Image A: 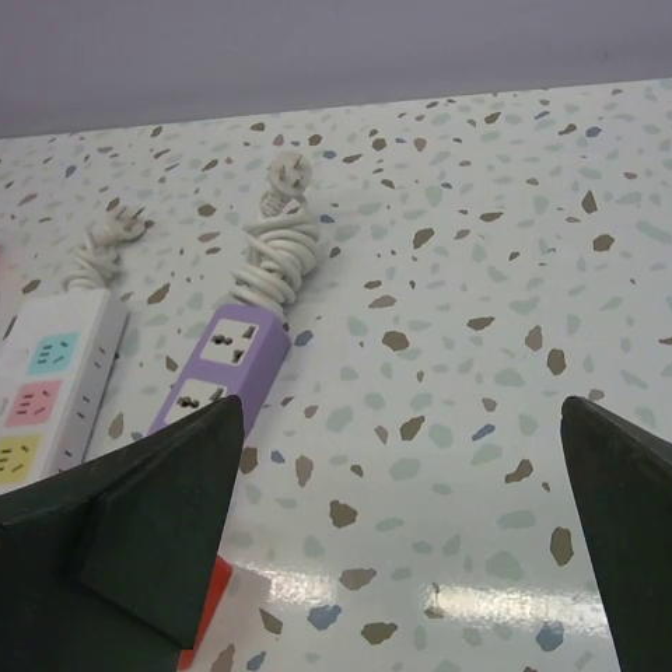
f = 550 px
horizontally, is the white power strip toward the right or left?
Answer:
Left
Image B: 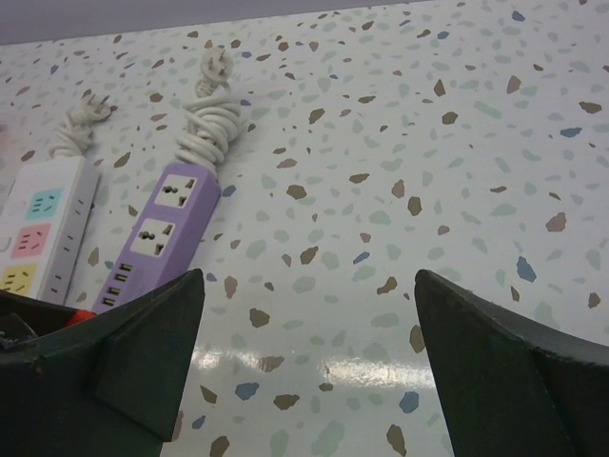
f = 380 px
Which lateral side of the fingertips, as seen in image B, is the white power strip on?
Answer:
Left
